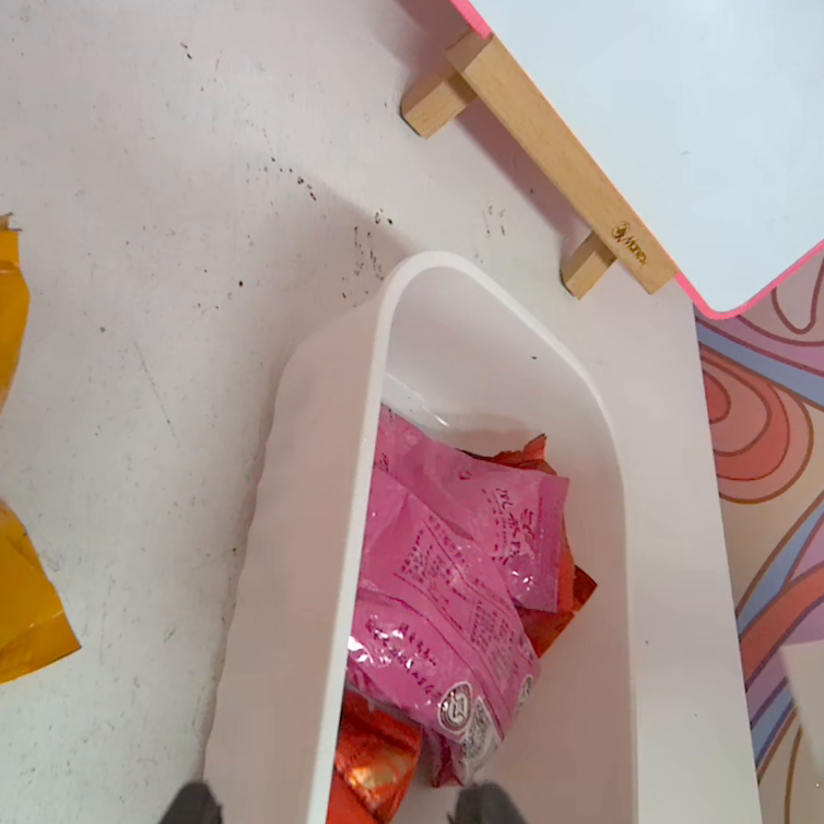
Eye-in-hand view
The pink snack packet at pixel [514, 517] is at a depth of 0.282 meters.
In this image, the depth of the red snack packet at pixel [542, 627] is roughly 0.297 meters.
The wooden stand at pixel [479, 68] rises 0.054 meters from the work surface.
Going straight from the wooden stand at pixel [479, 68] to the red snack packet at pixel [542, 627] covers 0.229 meters.
